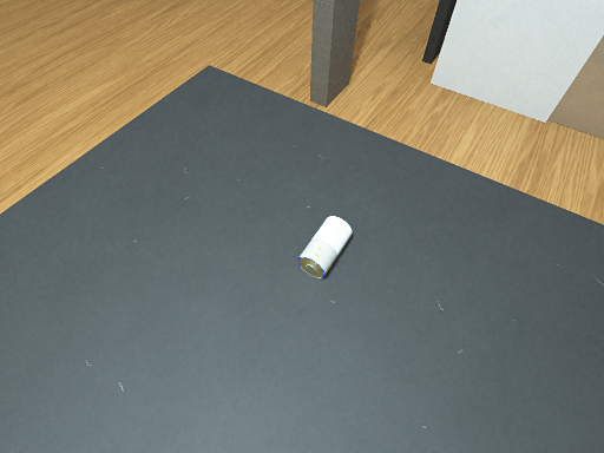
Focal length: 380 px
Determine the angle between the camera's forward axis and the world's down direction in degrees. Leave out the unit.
36
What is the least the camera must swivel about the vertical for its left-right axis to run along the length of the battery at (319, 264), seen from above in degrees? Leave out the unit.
59
